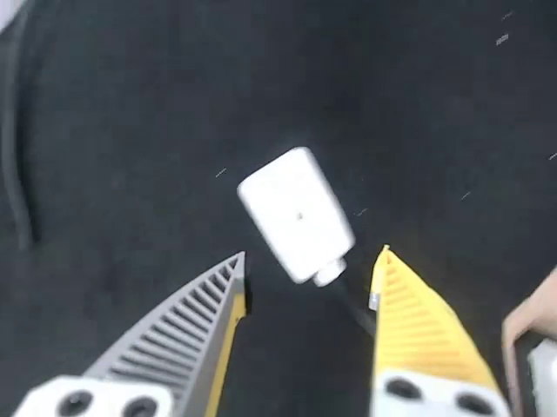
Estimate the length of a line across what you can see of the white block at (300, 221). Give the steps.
Physical size ~ 3.9 cm
Edges: (266, 242), (337, 199)
Apparent size = sqrt((337 - 266)**2 + (242 - 199)**2) = 83 px
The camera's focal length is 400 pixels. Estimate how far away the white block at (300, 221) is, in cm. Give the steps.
Distance = focal length * physical size / apparent size = 400 * 3.9 / 83 = 18.8 cm
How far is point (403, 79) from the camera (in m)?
0.195
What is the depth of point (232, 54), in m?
0.193
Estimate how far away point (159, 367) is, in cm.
8.2
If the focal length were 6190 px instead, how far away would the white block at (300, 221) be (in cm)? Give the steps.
Distance = focal length * physical size / apparent size = 6190 * 3.9 / 83 = 290.9 cm
